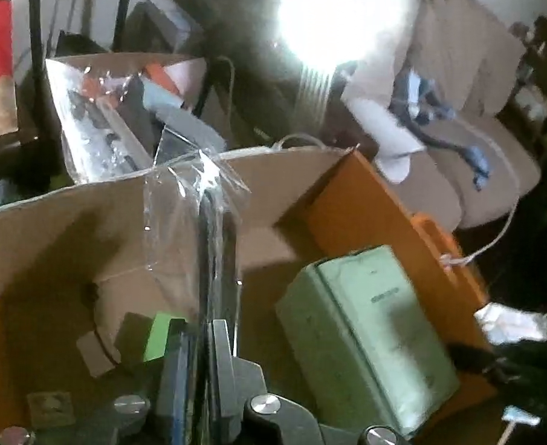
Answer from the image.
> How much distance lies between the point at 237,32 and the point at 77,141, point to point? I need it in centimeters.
approximately 41.4 centimeters
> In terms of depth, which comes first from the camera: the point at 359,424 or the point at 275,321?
the point at 359,424
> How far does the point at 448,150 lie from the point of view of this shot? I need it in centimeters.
approximately 111.9 centimeters
